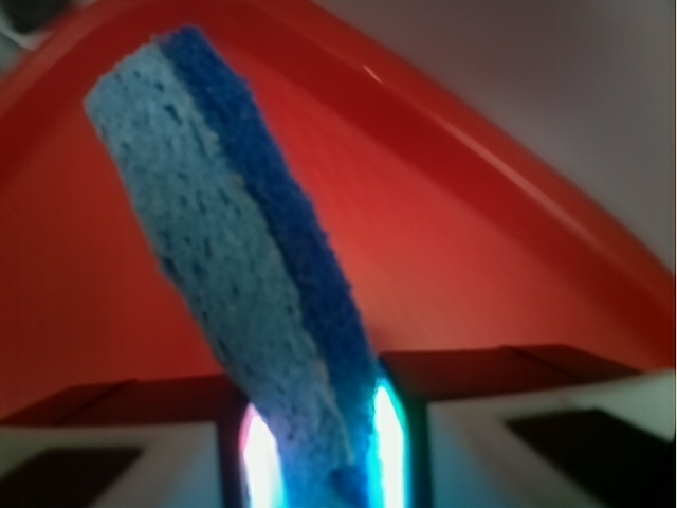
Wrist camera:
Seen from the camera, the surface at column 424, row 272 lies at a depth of 11.8 cm.
